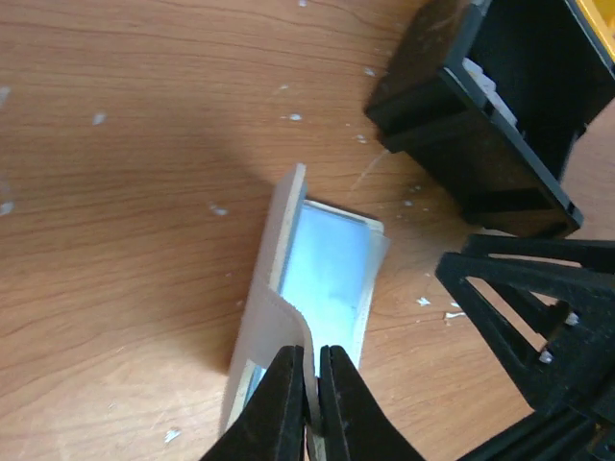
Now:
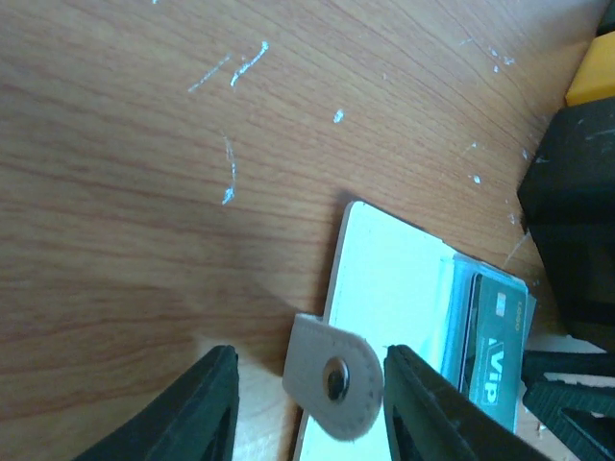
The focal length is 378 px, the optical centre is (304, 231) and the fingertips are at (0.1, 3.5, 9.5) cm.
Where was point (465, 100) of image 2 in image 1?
[261, 49]
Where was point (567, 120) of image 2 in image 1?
[418, 20]
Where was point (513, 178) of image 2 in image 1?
[354, 100]
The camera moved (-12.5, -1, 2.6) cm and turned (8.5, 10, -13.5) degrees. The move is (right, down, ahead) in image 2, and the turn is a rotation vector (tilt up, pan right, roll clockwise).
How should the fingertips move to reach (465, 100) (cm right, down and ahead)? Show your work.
Match in image 1: (261, 49)
Lens distortion: small
Corrected for the turn = (261, 49) rotated by (-8.5, -10, 13.5) degrees = (234, 98)
Shift in x = 234 - 465 = -231 px
Pixels from centre = 234 - 304 = -70 px
Depth = (focal length * move right - pixels from centre * move ahead) / shift = (378 * (-12.5) - (-70) * 2.6) / (-231) = (-4725 - (-182)) / (-231) = -4543 / (-231) = 19.7 cm
Right of the camera = (x - centre x) * depth / focal length = (465 - 304) * 19.7 / 378 = 8.4 cm
Down from the camera = (y - centre y) * depth / focal length = (100 - 231) * 19.7 / 378 = -6.8 cm
From the fingertips = (right, down, depth) - fingertips = (8.4, -6.8, 19.7) - (0.1, 3.5, 9.5) = (8.3, -10.3, 10.2) cm
Between the fingers? no
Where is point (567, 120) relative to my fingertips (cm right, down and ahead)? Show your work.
Match in image 1: (418, 20)
Lens distortion: small
Corrected for the turn = (418, 20) rotated by (-8.5, -10, 13.5) degrees = (379, 116)
Shift in x = 379 - 567 = -188 px
Pixels from centre = 379 - 304 = 75 px
Depth = (focal length * move right - pixels from centre * move ahead) / shift = (378 * (-12.5) - 75 * 2.6) / (-188) = (-4725 - 195) / (-188) = -4920 / (-188) = 26.2 cm
Right of the camera ≈ 18.5 cm
Down from the camera ≈ -7.8 cm
From the fingertips = (right, down, depth) - fingertips = (18.5, -7.8, 26.2) - (0.1, 3.5, 9.5) = (18.4, -11.3, 16.7) cm
Between the fingers? no
